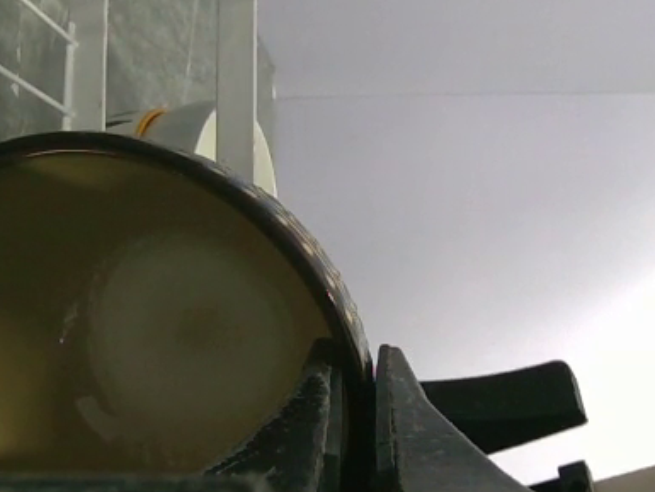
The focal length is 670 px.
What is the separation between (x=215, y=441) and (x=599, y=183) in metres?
0.84

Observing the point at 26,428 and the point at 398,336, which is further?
the point at 398,336

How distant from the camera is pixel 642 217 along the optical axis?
2.920 ft

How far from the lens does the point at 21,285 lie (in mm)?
169

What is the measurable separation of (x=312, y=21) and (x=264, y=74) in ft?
0.38

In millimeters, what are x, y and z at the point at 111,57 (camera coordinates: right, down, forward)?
(-123, -107, 391)

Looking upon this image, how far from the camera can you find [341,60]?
2.817 feet

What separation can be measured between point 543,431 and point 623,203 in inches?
30.40

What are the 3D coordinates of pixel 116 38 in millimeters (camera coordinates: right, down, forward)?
(-122, -121, 401)

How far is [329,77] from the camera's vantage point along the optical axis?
35.89 inches

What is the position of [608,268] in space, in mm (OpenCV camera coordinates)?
(384, 30, 886)

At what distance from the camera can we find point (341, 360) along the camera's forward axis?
130 millimetres

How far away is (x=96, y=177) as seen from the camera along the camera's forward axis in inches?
6.12

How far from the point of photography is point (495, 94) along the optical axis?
93.4cm

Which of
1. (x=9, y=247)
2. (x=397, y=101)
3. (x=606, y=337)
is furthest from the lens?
(x=397, y=101)

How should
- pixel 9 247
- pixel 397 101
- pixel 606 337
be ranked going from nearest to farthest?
pixel 9 247 → pixel 606 337 → pixel 397 101

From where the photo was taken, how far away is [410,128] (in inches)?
37.04

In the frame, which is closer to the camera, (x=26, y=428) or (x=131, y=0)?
(x=26, y=428)

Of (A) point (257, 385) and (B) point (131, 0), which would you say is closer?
(A) point (257, 385)

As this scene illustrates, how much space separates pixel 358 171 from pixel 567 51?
0.31 metres

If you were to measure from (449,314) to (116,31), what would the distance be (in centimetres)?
61.7

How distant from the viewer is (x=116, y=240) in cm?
17.1

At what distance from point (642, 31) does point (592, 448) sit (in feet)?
1.73
